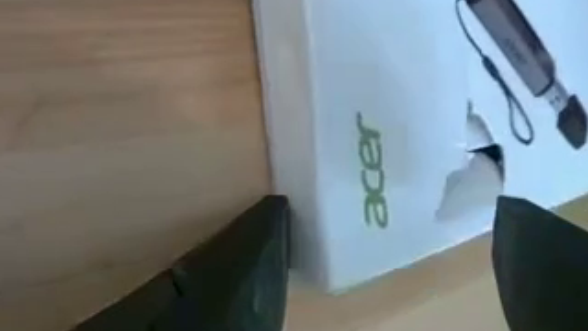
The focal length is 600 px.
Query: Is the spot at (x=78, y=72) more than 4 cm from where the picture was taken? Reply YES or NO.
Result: YES
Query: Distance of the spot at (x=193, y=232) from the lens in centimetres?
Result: about 9.6 cm
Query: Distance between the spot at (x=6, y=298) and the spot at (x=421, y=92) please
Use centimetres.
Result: about 7.5 cm
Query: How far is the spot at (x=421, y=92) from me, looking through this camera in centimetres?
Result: about 11.2 cm
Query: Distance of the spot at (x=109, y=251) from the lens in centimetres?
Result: about 8.8 cm
